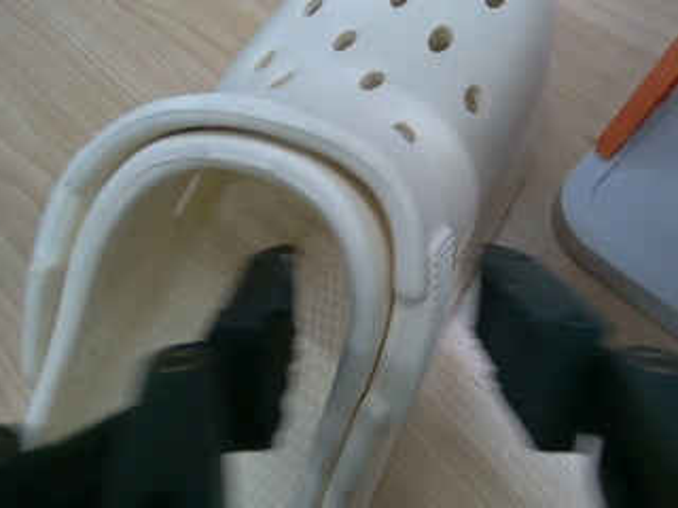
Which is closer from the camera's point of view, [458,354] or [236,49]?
[458,354]

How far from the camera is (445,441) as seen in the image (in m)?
0.145

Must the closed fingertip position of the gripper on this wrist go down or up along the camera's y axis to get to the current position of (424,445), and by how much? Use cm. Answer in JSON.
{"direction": "down", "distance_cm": 5.5}

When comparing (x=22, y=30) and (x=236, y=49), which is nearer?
(x=236, y=49)

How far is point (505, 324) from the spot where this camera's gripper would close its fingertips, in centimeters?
3.6

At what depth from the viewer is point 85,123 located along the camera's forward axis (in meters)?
0.222

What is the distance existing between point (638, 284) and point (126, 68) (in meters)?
0.241

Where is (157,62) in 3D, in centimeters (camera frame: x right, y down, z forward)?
(-8.9, -9.4, 22.7)

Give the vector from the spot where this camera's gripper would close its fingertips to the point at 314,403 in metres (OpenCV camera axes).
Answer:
(-0.018, 0.041, 0.035)

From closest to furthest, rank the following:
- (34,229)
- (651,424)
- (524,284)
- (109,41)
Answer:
(651,424) < (524,284) < (34,229) < (109,41)

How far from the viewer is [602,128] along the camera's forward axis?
6.71 inches

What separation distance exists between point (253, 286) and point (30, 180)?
7.47 inches

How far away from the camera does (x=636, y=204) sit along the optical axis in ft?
0.497

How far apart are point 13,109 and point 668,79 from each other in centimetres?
28.2

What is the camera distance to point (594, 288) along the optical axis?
5.99 inches

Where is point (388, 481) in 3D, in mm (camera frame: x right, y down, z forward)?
(16, 72, 145)

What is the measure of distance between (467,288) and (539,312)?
8.8 cm

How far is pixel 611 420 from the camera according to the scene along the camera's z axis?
66 millimetres

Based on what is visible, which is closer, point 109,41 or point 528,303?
point 528,303

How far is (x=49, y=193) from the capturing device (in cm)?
21.2

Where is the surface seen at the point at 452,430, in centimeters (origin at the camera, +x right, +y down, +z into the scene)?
(3.6, 5.6, 14.6)

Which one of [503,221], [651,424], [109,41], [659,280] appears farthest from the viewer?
[109,41]

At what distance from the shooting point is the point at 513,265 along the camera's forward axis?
8.9 cm

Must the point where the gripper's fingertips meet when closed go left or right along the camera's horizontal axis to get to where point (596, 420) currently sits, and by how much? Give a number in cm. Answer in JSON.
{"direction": "right", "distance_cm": 2.9}

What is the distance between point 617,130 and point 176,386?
15.1cm

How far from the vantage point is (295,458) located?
0.459 feet
